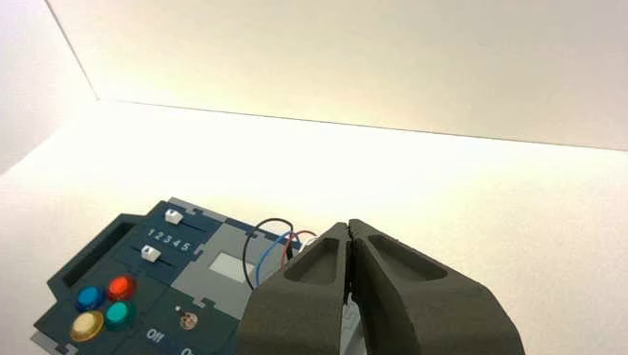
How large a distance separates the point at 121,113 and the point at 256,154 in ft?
1.293

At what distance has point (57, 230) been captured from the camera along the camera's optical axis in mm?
671

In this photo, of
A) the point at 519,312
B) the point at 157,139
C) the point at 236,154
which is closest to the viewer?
the point at 519,312

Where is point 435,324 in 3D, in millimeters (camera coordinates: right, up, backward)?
(22, -26, -73)

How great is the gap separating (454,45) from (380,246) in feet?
1.930

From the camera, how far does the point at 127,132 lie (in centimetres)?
86.5

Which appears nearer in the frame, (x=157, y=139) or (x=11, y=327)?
(x=11, y=327)

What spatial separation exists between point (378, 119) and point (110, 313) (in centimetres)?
53.2

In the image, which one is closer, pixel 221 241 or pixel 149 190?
pixel 221 241

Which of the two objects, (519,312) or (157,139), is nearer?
(519,312)

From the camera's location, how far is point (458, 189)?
0.618 meters

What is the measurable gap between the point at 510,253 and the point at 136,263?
472 mm

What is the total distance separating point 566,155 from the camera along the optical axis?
643 mm

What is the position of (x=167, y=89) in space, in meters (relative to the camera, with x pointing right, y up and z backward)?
(-0.324, 0.197, -0.893)

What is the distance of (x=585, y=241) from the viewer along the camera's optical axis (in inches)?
20.55

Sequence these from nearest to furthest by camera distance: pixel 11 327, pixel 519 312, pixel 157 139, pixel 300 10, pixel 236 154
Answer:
pixel 519 312
pixel 11 327
pixel 300 10
pixel 236 154
pixel 157 139

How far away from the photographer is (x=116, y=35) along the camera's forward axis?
0.839m

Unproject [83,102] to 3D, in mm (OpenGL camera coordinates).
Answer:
(-552, 181, -968)

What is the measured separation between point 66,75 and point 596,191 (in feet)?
3.501

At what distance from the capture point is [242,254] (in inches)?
18.97

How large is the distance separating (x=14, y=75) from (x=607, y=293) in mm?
1064

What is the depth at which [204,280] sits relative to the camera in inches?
18.14

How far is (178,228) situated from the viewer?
20.70 inches
